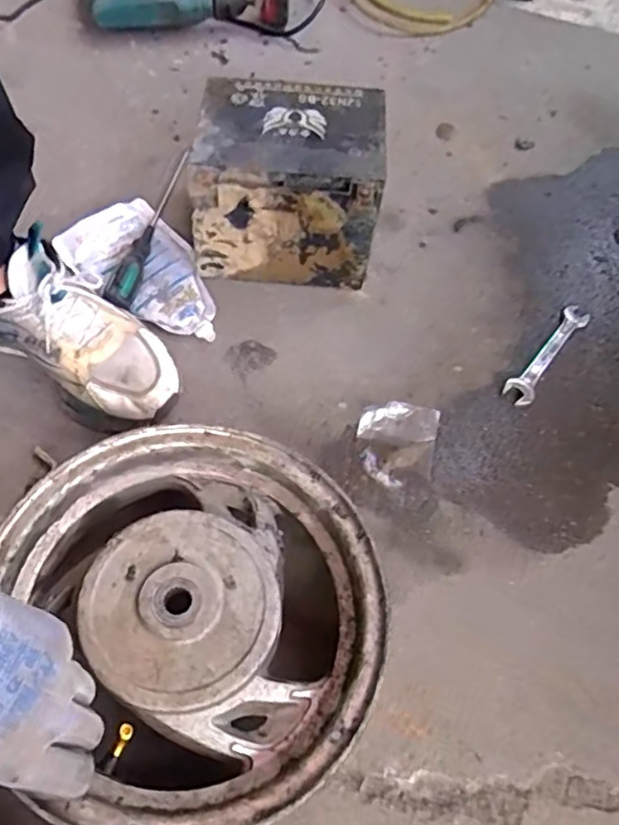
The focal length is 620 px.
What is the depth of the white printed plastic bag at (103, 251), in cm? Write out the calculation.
Edge pixels: (88, 216), (213, 341)
Real size parallel to the image plane ≈ 18.4 cm
Size in the image = sqrt((213 - 88)^2 + (341 - 216)^2) = 177 px
Depth = focal length * real size / size in the image = 620 * 18.4 / 177 = 64.5 cm
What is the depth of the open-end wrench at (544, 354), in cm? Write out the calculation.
Edge pixels: (579, 309), (513, 402)
Real size parallel to the image plane ≈ 10.6 cm
Size in the image = sqrt((579 - 513)^2 + (402 - 309)^2) = 114 px
Depth = focal length * real size / size in the image = 620 * 10.6 / 114 = 57.6 cm
